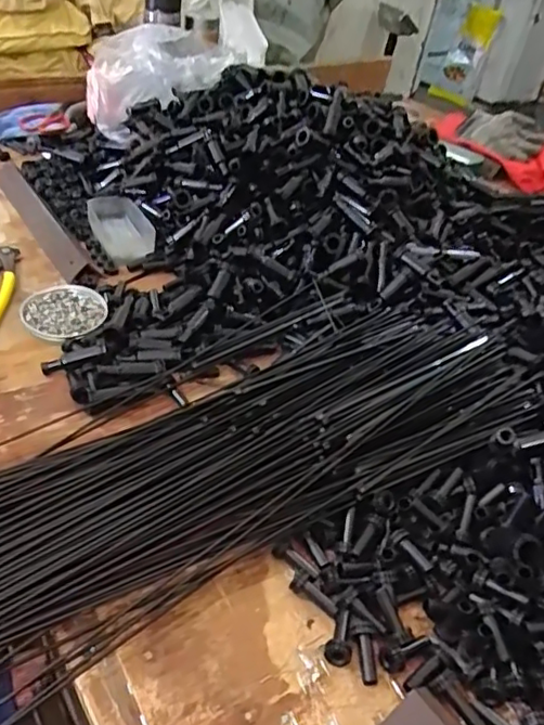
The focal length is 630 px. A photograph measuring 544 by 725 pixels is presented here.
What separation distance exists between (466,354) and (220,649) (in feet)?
1.148

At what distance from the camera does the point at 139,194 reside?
85.8cm

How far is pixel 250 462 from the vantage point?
0.503 metres

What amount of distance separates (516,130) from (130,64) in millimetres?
691

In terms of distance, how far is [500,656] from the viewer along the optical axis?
0.439 metres

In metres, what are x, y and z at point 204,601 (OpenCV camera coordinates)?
(-0.050, 0.173, 0.455)

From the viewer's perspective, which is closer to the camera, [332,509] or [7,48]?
[332,509]

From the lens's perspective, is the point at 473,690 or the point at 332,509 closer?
the point at 473,690

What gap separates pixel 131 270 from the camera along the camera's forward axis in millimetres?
769

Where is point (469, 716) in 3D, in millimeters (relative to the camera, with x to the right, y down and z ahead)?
(124, 224, 413)

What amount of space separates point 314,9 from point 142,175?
2.112 metres

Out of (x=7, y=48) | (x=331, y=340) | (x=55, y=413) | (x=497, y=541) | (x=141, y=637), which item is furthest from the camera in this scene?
(x=7, y=48)

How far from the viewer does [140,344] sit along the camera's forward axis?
64.4cm

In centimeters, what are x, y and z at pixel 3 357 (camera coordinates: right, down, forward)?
(-27.2, -0.6, 62.0)

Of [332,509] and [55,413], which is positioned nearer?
[332,509]

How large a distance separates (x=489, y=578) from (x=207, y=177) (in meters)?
0.582

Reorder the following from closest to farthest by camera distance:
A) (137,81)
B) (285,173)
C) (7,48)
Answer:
(285,173) → (137,81) → (7,48)

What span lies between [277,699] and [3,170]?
83.7 centimetres

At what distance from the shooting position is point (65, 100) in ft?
3.533

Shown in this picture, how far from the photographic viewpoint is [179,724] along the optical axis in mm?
387

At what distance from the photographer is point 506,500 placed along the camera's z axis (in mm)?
526

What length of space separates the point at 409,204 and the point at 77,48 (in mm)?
1589

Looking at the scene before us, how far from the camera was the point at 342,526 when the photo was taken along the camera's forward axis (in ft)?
1.663
